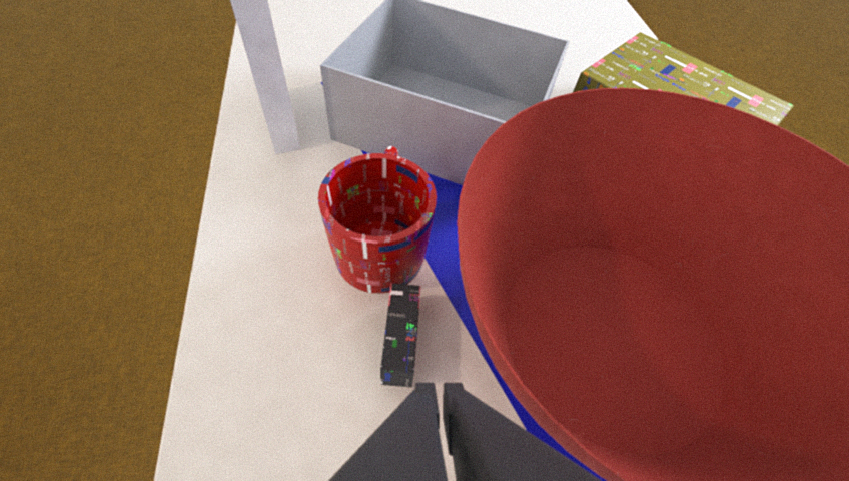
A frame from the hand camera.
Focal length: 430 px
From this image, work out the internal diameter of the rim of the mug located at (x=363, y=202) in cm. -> 6.8cm.
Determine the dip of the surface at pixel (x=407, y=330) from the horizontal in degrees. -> 0 deg.
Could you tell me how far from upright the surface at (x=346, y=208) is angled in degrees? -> 3 deg.
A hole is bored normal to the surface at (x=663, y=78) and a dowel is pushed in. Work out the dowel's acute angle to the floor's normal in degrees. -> 0 deg.
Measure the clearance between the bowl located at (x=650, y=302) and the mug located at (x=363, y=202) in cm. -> 2.9cm.
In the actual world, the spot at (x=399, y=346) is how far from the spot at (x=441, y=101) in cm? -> 18.8cm.
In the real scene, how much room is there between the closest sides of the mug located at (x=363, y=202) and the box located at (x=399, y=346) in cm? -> 0.6cm.
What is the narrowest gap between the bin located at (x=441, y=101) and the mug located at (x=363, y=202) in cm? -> 3.4cm.
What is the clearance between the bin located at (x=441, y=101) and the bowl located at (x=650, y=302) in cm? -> 2.3cm.
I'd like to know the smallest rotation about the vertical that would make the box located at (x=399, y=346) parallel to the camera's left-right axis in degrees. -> 86 deg.
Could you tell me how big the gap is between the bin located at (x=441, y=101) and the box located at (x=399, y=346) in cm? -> 12.7cm.
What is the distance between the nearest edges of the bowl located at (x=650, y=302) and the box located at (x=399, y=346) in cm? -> 4.3cm.
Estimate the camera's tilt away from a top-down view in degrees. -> 35 deg.
